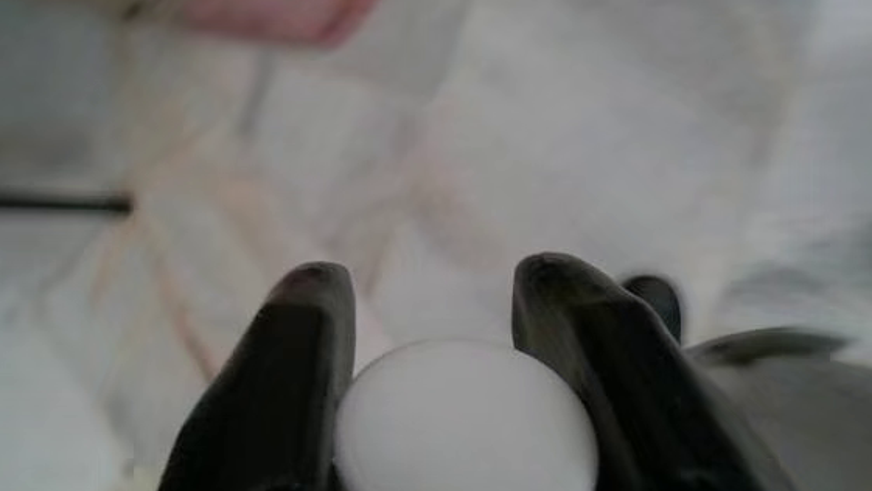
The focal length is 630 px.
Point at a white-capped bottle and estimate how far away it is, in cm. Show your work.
Pixel: (463, 470)
Edge pixels: (338, 474), (596, 474)
Size in the image = 596 - 338 = 258 px
Real size ≈ 2.6 cm
Distance = focal length × real size / size in the image = 630 × 2.6 / 258 = 6.3 cm
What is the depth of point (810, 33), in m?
0.607
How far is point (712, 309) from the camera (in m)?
0.591
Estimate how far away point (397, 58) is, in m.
0.684
